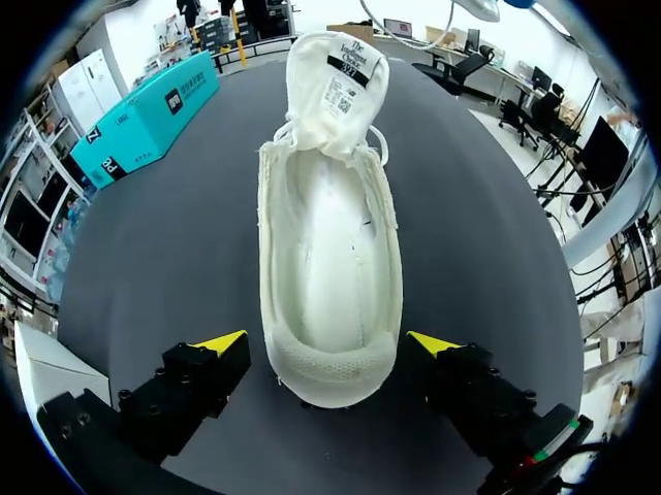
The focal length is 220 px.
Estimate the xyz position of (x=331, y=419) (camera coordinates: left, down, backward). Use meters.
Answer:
(-0.002, 0.135, -0.139)

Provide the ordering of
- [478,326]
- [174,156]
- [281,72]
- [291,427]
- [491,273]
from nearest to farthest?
[291,427] < [478,326] < [491,273] < [174,156] < [281,72]

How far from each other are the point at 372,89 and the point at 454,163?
0.235 meters

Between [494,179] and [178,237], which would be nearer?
[178,237]

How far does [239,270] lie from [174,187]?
0.670 ft

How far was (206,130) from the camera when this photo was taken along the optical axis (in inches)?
13.32

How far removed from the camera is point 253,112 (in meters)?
0.350

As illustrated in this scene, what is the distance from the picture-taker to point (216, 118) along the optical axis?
0.361 m

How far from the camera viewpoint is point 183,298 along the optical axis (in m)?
0.187

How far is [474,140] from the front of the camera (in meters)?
0.296

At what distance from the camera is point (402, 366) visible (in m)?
0.155

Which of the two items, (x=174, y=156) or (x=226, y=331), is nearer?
(x=226, y=331)

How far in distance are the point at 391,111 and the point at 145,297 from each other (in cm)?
48.0

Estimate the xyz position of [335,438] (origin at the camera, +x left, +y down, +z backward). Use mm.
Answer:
(-6, 152, -130)

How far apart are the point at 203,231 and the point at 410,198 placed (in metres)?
0.240

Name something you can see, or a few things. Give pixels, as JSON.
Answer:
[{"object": "white mesh sneaker", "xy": [328, 248]}]

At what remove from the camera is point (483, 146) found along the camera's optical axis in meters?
0.289

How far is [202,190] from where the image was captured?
25.5 centimetres
